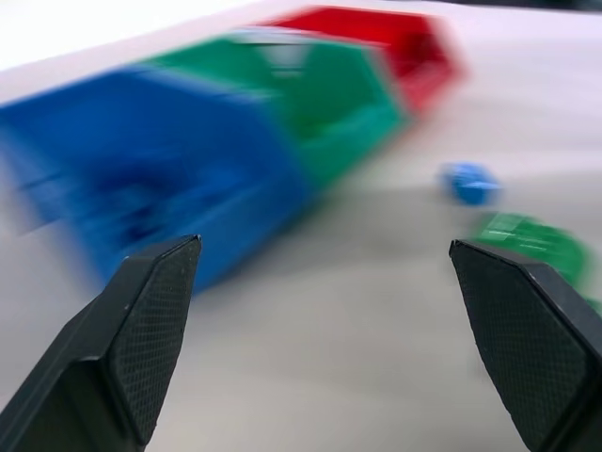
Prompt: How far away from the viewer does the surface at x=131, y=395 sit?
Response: 6.2 cm

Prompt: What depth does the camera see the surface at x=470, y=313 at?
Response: 9.1 cm

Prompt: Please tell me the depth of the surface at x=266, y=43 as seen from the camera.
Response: 32.2 cm

